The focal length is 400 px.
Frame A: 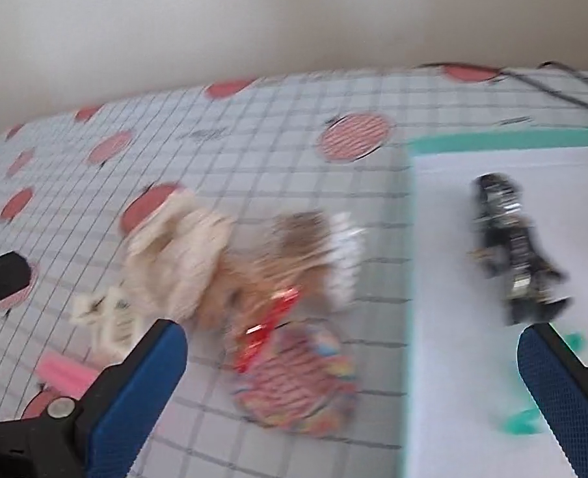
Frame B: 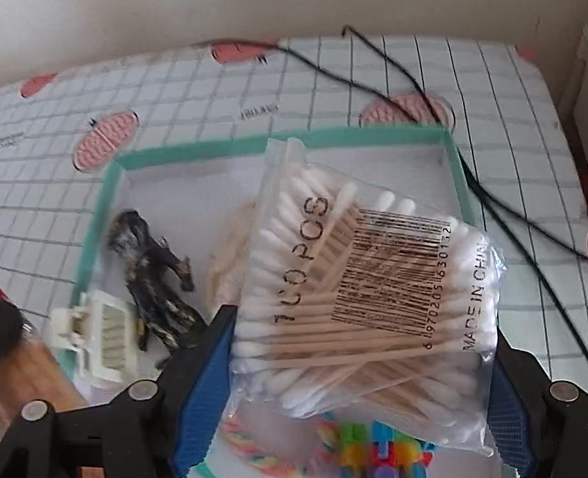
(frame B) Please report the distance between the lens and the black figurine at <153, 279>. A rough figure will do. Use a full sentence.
The black figurine at <153, 279> lies at roughly 0.21 meters from the camera.
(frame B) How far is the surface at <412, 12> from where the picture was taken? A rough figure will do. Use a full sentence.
The surface at <412, 12> has a depth from the camera of 0.34 meters.
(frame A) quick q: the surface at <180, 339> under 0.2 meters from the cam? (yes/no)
Yes
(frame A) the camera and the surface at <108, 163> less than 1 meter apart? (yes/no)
Yes
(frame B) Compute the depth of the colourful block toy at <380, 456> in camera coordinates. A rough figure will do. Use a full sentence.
The colourful block toy at <380, 456> sits 0.15 meters from the camera.
